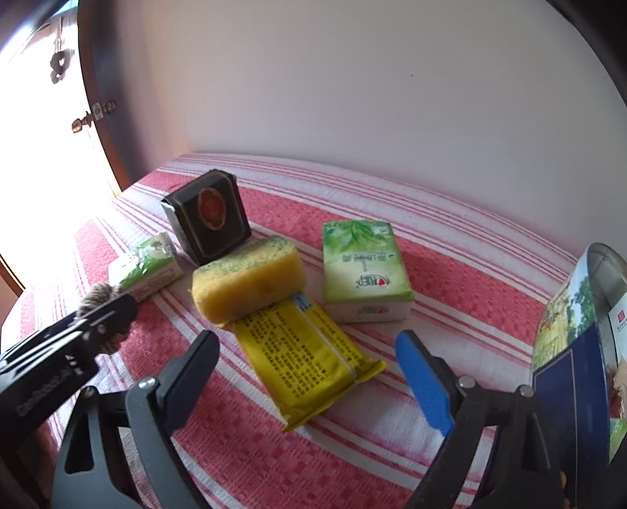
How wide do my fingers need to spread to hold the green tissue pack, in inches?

I'd put it at 2.0 inches.

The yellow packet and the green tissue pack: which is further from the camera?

The green tissue pack, it's more distant.

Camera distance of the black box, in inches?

The camera is 6.6 inches from the black box.

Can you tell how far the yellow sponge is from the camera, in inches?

Around 4.9 inches.

